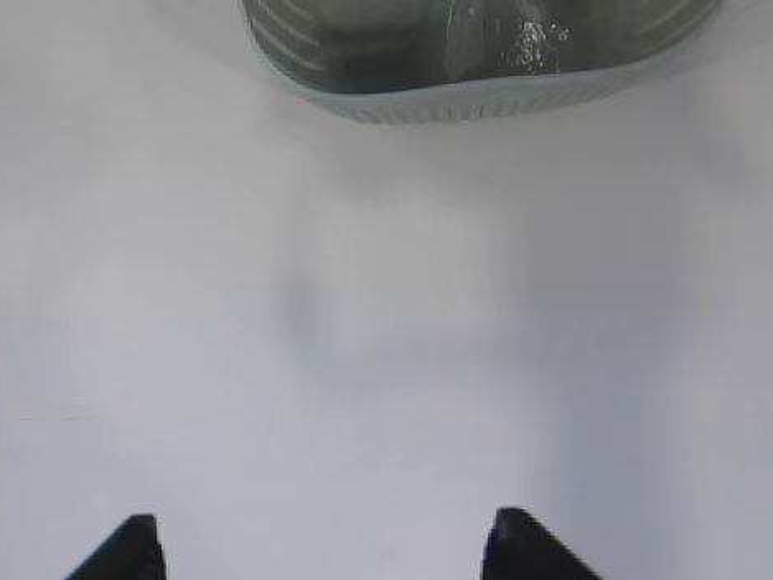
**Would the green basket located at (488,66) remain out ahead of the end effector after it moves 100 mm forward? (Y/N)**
Y

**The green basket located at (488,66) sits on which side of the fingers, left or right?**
right

